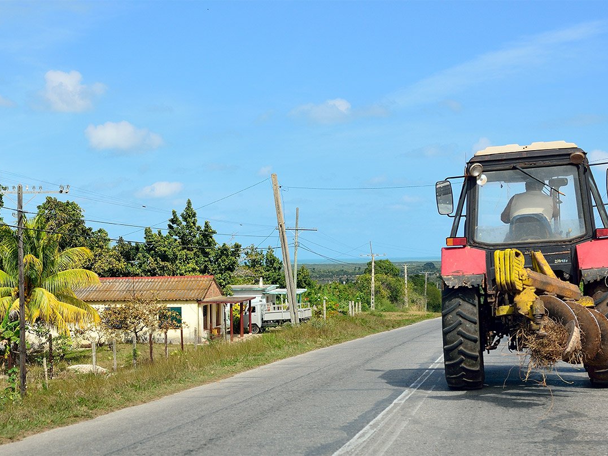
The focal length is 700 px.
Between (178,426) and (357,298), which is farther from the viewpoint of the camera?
(357,298)

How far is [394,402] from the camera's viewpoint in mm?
9979

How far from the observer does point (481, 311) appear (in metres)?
11.0

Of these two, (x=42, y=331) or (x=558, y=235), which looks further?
(x=42, y=331)

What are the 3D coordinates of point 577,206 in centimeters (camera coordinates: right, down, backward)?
(424, -34, -1076)

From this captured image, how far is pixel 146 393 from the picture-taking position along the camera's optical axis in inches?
488

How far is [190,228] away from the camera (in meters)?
50.3

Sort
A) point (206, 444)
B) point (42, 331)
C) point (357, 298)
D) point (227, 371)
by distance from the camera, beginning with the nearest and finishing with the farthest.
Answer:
1. point (206, 444)
2. point (227, 371)
3. point (42, 331)
4. point (357, 298)

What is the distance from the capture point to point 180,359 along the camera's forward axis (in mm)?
17337

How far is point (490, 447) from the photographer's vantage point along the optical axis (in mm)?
6968

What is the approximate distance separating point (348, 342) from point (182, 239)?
25.7 metres

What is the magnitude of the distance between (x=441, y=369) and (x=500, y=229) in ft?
14.3

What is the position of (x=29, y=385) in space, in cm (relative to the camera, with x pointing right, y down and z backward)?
(-883, 505, -2258)

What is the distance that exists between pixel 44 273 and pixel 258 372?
1699 centimetres

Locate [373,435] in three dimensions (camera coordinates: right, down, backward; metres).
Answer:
(0.77, 2.30, -7.69)

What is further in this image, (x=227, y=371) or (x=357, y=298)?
(x=357, y=298)

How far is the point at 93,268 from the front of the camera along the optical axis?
163 feet

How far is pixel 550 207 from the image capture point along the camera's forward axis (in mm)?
10895

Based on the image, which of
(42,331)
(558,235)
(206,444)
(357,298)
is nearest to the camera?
(206,444)

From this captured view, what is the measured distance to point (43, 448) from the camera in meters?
8.05

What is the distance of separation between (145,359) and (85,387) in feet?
53.7

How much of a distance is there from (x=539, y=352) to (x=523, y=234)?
2486mm

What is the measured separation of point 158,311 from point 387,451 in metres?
23.1
